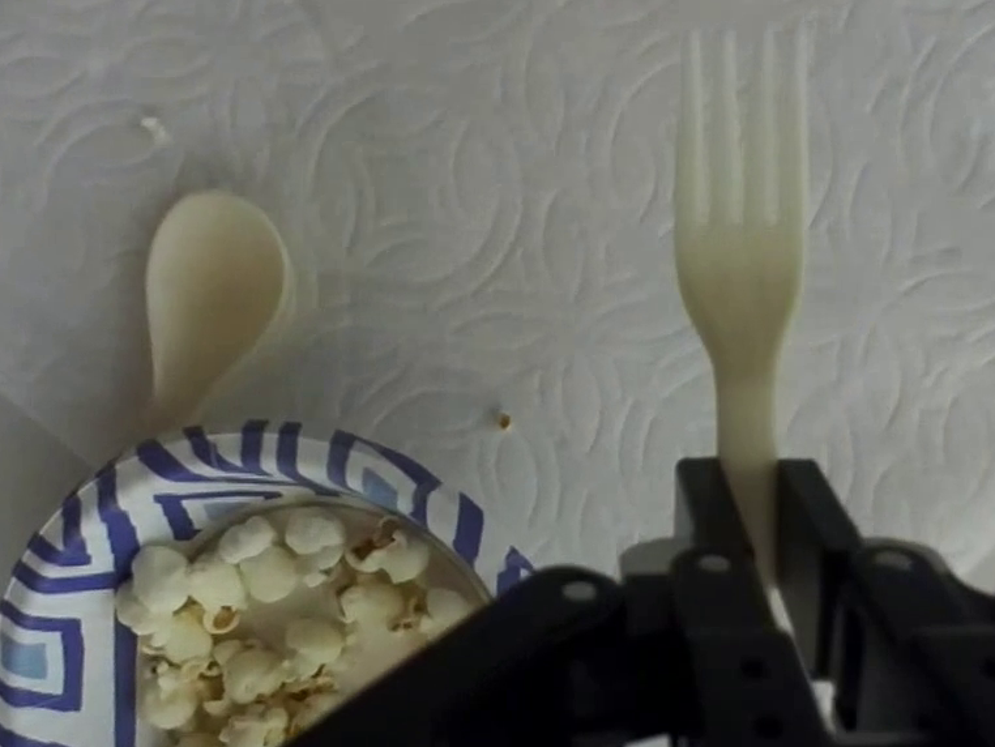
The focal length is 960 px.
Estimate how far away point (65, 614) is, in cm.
23.4
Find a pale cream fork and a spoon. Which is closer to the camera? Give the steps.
Pale cream fork: at (743, 263), depth: about 17.5 cm
Spoon: at (214, 276), depth: about 23.6 cm
Comparison: 17.5 < 23.6
Answer: pale cream fork
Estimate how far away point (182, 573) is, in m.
0.240
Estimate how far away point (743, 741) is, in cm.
8.8
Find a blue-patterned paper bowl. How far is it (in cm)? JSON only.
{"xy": [33, 657], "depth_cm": 23.3}
